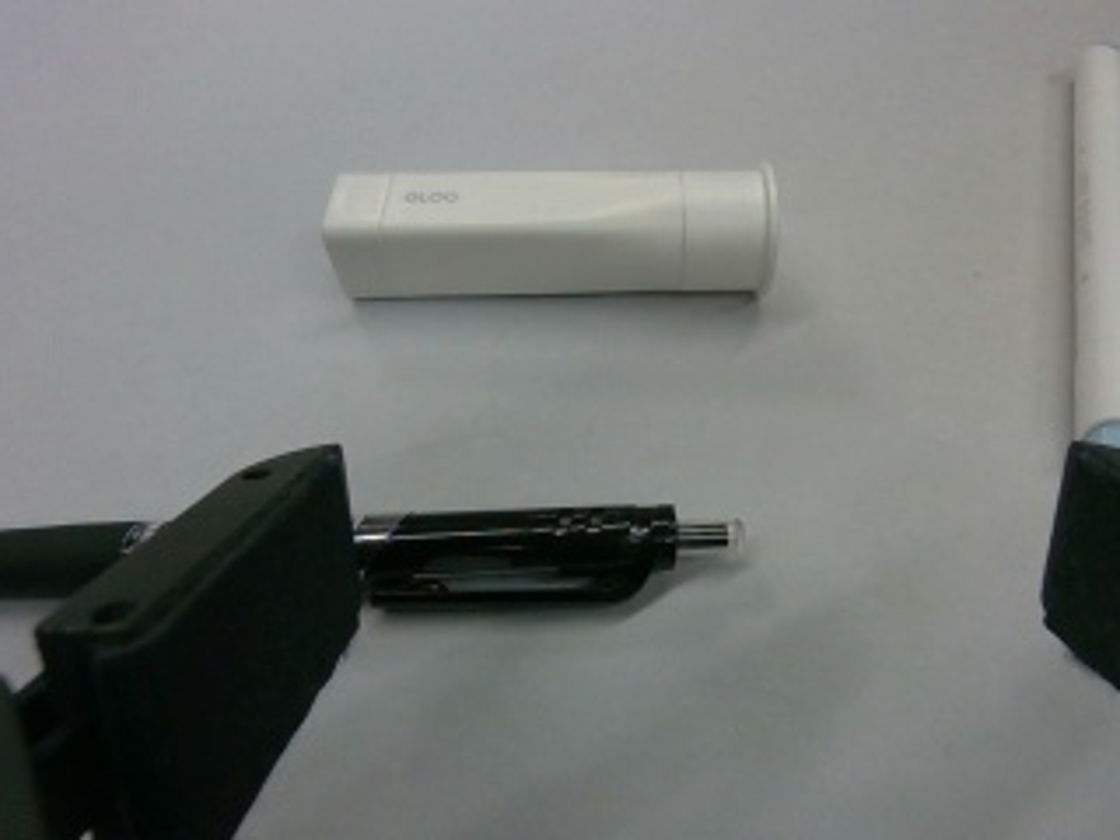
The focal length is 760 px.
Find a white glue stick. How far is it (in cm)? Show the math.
Pixel: (544, 236)
Edges: (323, 236), (775, 229)
Apparent size = √((775 - 323)² + (236 - 229)²) = 452 px
True size ≈ 8.9 cm
Depth = focal length × true size / apparent size = 760 × 8.9 / 452 = 15.0 cm
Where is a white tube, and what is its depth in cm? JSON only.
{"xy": [1104, 246], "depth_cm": 17.4}
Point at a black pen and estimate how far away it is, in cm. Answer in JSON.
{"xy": [544, 558], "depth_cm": 12.2}
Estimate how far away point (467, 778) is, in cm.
11.1
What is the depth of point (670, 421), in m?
0.149
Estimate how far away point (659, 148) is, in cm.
19.8
